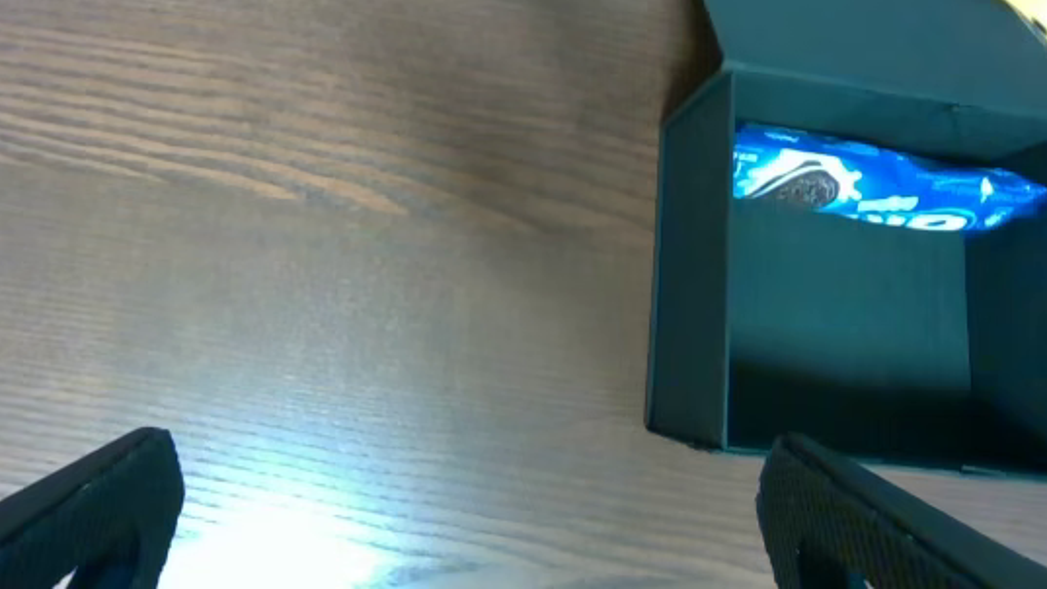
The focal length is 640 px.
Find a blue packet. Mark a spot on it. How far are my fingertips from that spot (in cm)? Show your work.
Where the fingertips would meet: at (458, 463), depth ≈ 9.5 cm
Blue packet: at (856, 180), depth ≈ 33.4 cm
Forward = object depth − fingertip depth = 33.4 − 9.5 = 23.9 cm
Right of the fingertips ≈ 21.0 cm
Down from the fingertips ≈ -6.5 cm
Straight-line distance = √(forward² + right² + down²) = √(23.9² + 21.0² + (-6.5)²) = 32.5 cm
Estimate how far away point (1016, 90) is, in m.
0.321
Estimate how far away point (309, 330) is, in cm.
34.4
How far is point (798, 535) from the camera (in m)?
0.085
